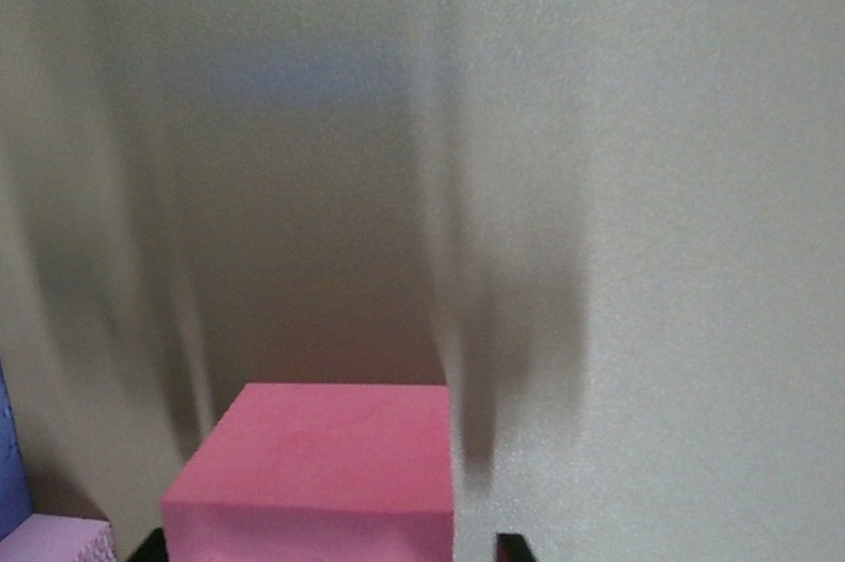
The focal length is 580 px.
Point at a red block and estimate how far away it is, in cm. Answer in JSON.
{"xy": [320, 558], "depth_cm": 11.5}
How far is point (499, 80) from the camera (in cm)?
13.6
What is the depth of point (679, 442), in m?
0.160
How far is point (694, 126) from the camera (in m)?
0.135
